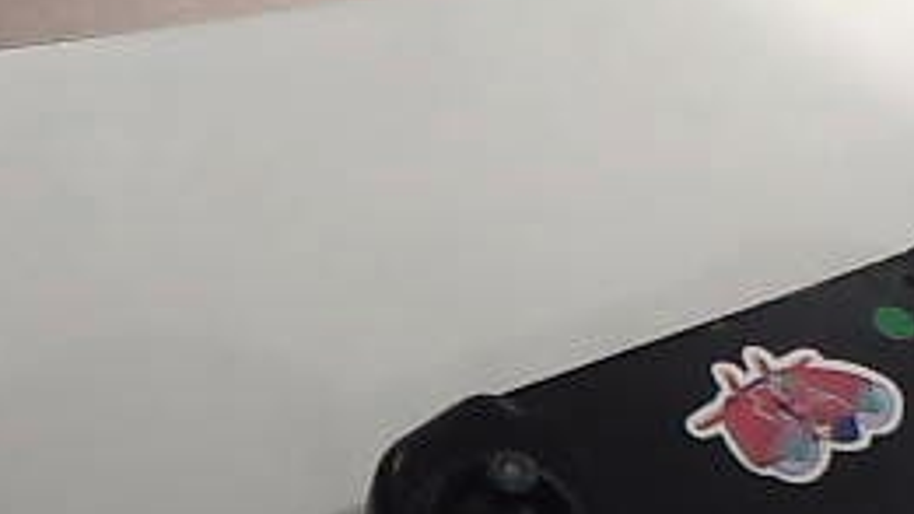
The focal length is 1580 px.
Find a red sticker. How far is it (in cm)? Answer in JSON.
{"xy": [789, 410], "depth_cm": 35.1}
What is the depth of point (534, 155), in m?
0.43
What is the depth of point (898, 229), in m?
0.44
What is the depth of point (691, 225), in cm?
42.5
